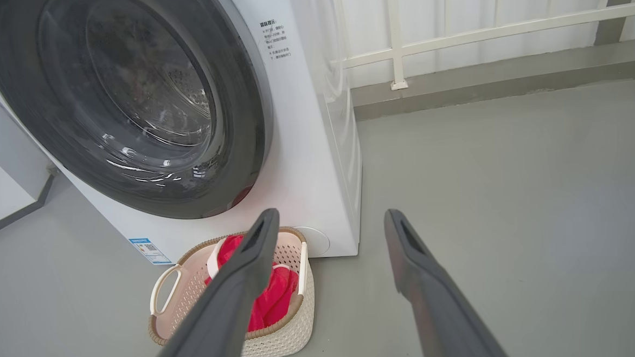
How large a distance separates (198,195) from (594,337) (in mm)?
727

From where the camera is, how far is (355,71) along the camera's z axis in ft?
4.482

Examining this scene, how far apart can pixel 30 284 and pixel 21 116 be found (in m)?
0.843

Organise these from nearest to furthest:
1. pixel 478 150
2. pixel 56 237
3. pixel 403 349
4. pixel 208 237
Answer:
1. pixel 403 349
2. pixel 208 237
3. pixel 478 150
4. pixel 56 237

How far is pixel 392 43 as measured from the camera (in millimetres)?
1215

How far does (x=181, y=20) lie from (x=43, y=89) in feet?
1.112

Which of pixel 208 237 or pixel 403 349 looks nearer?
pixel 403 349

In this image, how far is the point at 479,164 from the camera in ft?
2.665

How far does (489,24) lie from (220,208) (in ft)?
4.397

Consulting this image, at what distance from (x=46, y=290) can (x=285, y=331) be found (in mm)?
981

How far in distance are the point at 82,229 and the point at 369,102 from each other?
1393 millimetres

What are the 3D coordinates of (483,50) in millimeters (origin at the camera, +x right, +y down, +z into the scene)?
(781, -605, 1262)

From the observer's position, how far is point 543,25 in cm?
108.7

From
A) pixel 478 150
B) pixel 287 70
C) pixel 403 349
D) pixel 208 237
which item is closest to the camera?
pixel 287 70

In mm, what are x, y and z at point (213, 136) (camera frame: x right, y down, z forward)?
(-171, -68, 443)

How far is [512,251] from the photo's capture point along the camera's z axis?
1.815 feet

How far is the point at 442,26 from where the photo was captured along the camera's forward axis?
3.905ft

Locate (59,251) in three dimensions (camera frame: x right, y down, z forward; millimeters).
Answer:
(-1051, 294, 1045)

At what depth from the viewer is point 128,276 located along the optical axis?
0.808 meters

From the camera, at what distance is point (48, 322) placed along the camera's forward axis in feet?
2.402

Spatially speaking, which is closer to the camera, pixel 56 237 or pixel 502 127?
pixel 502 127

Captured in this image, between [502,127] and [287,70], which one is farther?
[502,127]

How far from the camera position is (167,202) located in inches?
20.90
